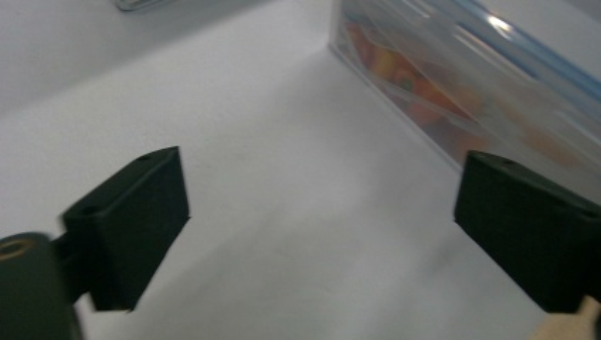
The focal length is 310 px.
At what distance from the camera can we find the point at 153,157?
0.280 feet

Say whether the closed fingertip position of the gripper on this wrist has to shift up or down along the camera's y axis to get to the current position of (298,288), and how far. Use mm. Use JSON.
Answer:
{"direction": "down", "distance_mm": 44}

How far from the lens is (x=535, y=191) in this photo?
68 mm

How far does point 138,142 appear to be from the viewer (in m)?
0.152

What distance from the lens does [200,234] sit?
0.130m

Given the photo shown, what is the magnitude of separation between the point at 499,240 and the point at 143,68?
188 millimetres

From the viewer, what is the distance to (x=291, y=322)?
0.115 m

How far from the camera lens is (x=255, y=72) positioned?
17.6cm

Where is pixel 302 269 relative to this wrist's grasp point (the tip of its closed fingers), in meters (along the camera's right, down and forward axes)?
(-0.009, 0.038, 0.012)

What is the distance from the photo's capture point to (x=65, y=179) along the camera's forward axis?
0.141 meters

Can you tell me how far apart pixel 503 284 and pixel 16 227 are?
0.203 metres

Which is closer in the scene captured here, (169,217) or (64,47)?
(169,217)

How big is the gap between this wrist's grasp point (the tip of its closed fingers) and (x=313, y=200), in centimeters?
3.0

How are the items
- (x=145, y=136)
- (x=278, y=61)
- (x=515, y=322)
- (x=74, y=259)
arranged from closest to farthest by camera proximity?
1. (x=74, y=259)
2. (x=515, y=322)
3. (x=145, y=136)
4. (x=278, y=61)

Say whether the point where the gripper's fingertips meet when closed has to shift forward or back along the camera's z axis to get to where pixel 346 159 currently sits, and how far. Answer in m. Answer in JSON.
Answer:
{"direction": "forward", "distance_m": 0.038}

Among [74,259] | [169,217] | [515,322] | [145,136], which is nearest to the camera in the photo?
[74,259]

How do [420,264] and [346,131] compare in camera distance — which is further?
[346,131]

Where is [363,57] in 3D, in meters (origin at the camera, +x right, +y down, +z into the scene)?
(0.035, -0.063, 0.170)

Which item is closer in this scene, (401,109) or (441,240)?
(441,240)

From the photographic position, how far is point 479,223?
84mm

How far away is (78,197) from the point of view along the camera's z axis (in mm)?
136

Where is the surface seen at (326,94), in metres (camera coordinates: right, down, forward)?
(0.014, -0.042, 0.169)

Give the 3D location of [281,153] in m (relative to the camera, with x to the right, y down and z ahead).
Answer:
(-0.009, -0.008, 0.150)

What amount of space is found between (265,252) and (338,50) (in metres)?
0.127

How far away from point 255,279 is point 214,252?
0.81 inches

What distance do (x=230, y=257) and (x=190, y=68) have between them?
0.112 metres

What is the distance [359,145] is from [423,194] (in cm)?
3.8
